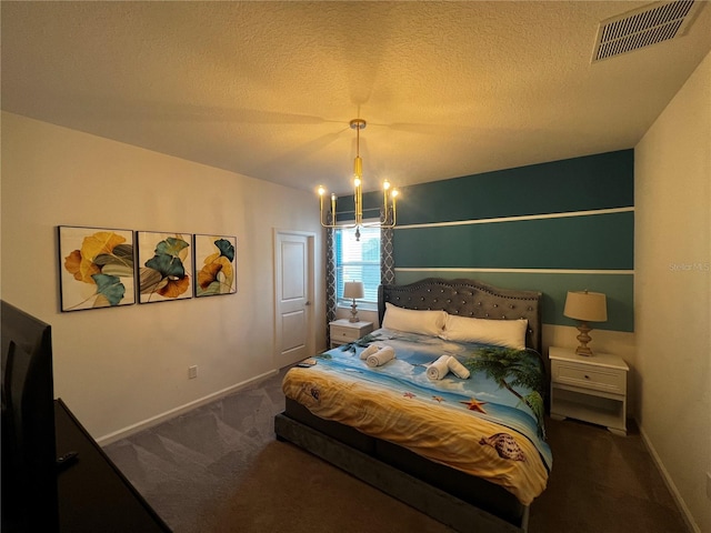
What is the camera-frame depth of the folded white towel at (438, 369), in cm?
224.2
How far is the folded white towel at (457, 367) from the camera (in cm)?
228.3
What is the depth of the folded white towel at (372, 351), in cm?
261.9
